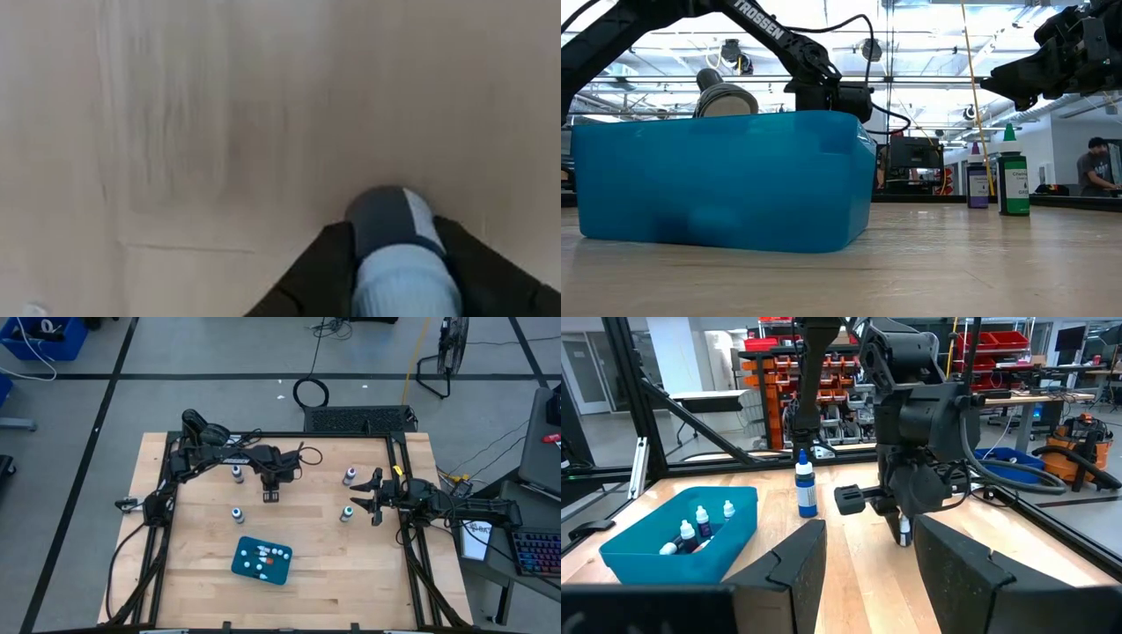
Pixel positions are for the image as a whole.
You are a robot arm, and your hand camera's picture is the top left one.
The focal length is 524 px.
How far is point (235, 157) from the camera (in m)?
0.10
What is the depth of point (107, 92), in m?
0.10
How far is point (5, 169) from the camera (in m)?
0.11
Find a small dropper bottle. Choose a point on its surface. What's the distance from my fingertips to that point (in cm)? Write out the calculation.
Where the fingertips would meet: pixel (385, 236), depth ≈ 11.0 cm
Small dropper bottle: pixel (400, 293), depth ≈ 7.0 cm
Forward = object depth - fingertip depth = 7.0 - 11.0 = -4.0 cm
Right of the fingertips ≈ -0.2 cm
Down from the fingertips ≈ 0.1 cm
Straight-line distance = √(forward² + right² + down²) = √((-4.0)² + (-0.2)² + 0.1²) = 4.0 cm
